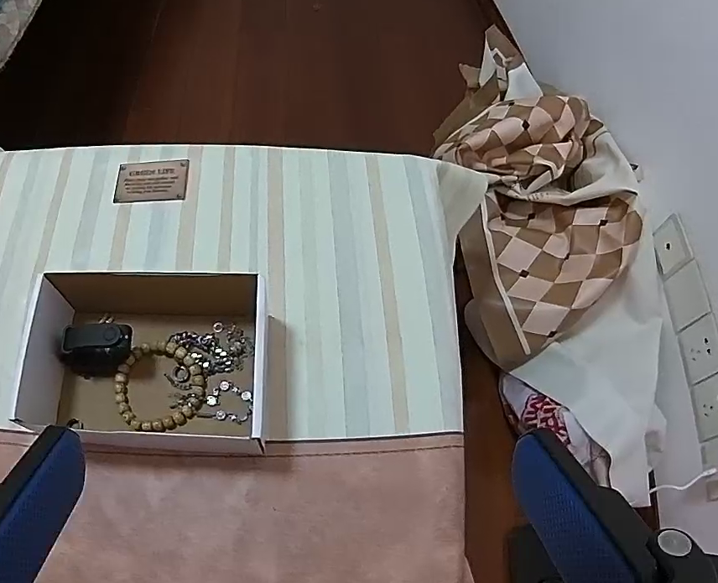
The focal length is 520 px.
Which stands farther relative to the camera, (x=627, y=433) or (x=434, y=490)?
(x=627, y=433)

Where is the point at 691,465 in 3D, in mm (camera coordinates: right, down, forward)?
(531, 271, 659)

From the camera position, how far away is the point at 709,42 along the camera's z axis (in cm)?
56.8

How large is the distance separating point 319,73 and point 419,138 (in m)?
0.311

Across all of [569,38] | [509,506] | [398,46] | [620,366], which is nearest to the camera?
[620,366]

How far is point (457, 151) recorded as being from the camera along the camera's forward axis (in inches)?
32.07

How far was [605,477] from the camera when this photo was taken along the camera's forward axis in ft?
2.190

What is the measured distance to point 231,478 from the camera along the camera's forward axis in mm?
366

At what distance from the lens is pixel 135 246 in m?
0.444

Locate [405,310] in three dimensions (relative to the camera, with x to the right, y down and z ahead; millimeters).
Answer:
(40, 17, 445)

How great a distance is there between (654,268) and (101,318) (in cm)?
80.5

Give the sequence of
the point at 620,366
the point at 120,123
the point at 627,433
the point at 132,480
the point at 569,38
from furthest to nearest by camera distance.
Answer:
the point at 120,123 > the point at 569,38 > the point at 620,366 > the point at 627,433 > the point at 132,480

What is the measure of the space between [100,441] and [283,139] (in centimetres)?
88.3

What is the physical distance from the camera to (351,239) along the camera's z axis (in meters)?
0.472

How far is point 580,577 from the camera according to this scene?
80 millimetres

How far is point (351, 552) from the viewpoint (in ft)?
1.153

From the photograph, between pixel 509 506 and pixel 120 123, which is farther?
pixel 120 123

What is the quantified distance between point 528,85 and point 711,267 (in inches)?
19.82

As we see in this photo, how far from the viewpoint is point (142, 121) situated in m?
1.091

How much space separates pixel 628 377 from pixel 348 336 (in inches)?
20.54

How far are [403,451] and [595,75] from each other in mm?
874

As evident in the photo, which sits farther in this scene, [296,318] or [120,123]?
[120,123]

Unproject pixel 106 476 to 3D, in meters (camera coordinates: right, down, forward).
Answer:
(-0.193, 0.146, 0.351)
